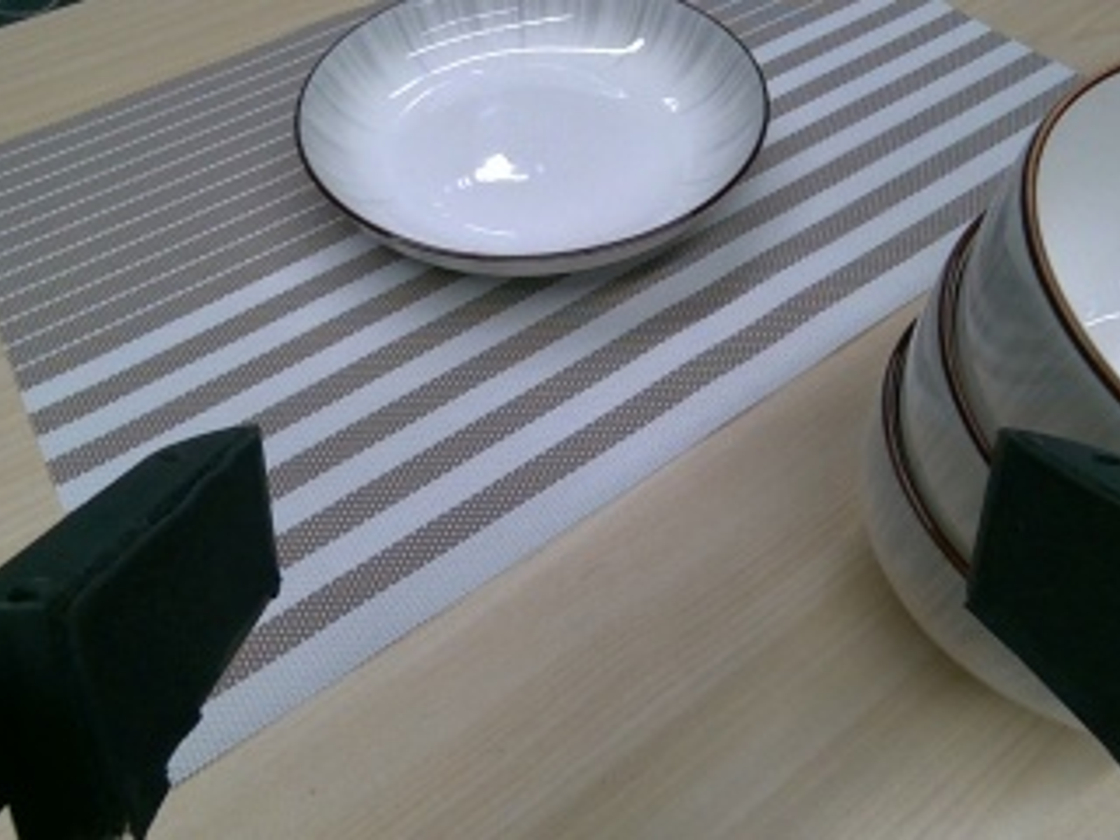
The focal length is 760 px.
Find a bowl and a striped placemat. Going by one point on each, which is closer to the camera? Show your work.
Bowl: at (530, 131), depth ≈ 32.1 cm
Striped placemat: at (467, 404), depth ≈ 25.3 cm
Comparison: 25.3 < 32.1
Closer: striped placemat
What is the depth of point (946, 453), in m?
0.146
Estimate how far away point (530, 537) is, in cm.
22.7
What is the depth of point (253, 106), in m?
0.348
